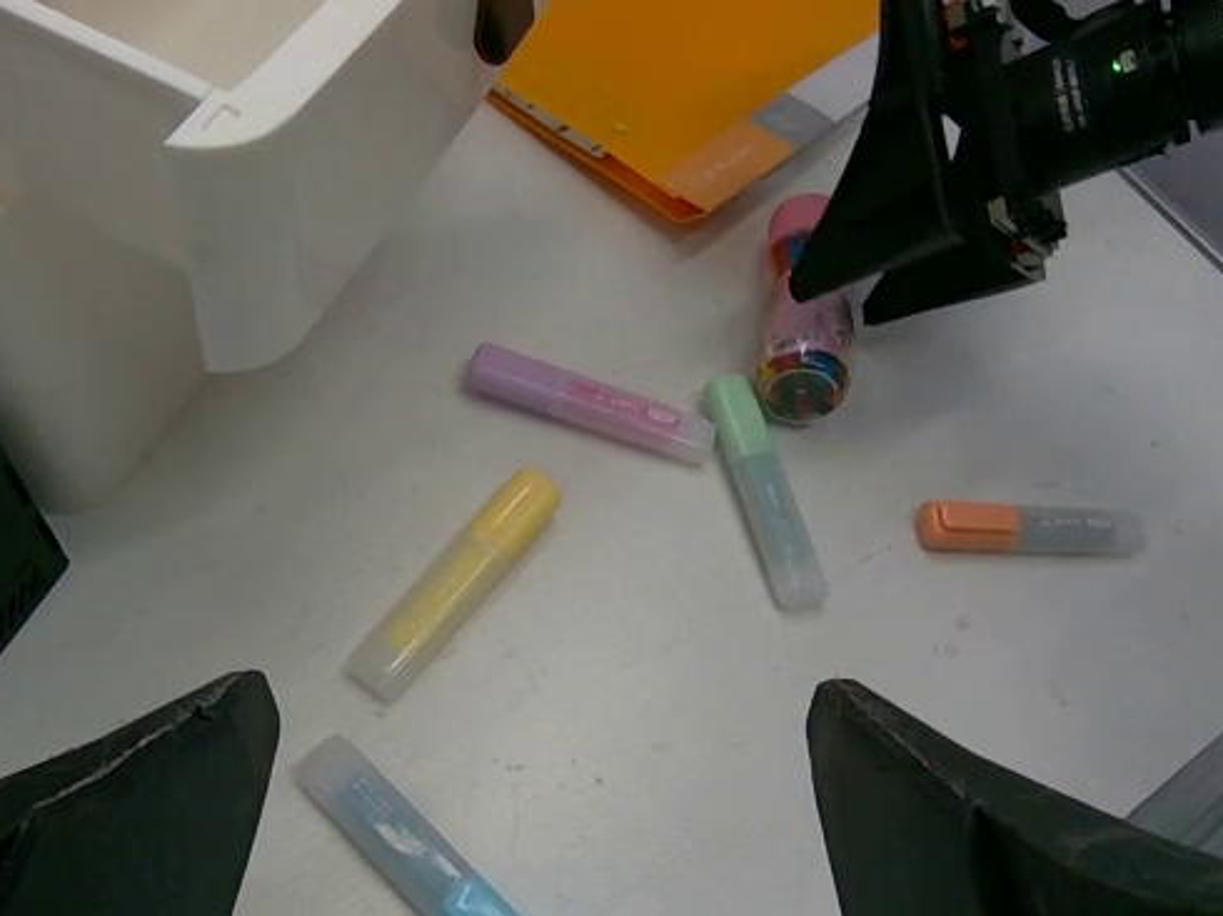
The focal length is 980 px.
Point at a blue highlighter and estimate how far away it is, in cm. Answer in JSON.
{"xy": [418, 859], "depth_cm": 35.1}
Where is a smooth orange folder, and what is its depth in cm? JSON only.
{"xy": [677, 86], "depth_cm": 55.3}
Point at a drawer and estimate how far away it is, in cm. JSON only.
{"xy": [245, 128], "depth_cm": 20.5}
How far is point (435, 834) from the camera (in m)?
0.359
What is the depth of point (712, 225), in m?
0.535
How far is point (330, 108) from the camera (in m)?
0.224
